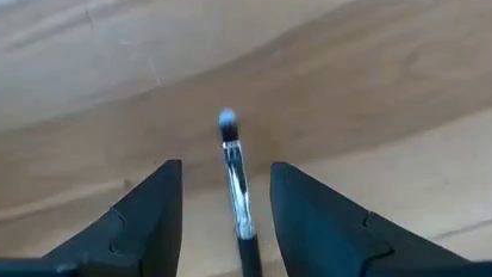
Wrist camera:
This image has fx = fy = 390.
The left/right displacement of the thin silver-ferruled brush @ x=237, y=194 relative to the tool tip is 0.2 cm to the right.
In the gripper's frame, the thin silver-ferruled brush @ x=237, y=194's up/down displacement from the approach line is 0.6 cm down.
